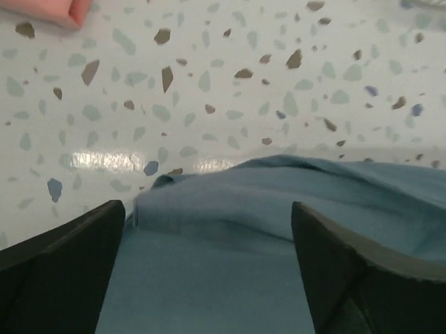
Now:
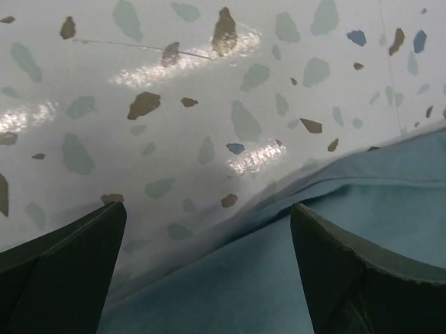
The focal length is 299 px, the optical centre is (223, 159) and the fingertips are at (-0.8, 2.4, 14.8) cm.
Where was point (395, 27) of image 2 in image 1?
[400, 94]
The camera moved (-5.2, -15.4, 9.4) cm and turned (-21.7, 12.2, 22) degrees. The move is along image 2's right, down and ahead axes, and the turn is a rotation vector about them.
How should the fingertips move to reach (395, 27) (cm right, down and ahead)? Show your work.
Same point in image 1: (400, 94)
Lens distortion: small
Without the rotation = (400, 94) rotated by (21.7, -12.2, -22) degrees = (288, -88)
Parallax in y = -88 - 27 = -115 px
Pixels from centre = -88 - 159 = -247 px
Depth = (focal length * move down - pixels from centre * move ahead) / parallax = (299 * (-15.4) - (-247) * 9.4) / (-115) = (-4604.6 - (-2321.8)) / (-115) = -2282.8 / (-115) = 19.9 cm
Right of the camera ~ 11.7 cm
Down from the camera ~ -8.9 cm
From the fingertips = (right, down, depth) - fingertips = (11.7, -8.9, 19.9) - (-0.8, 2.4, 14.8) = (12.5, -11.3, 5.1) cm
Is that point where the fingertips would close? no
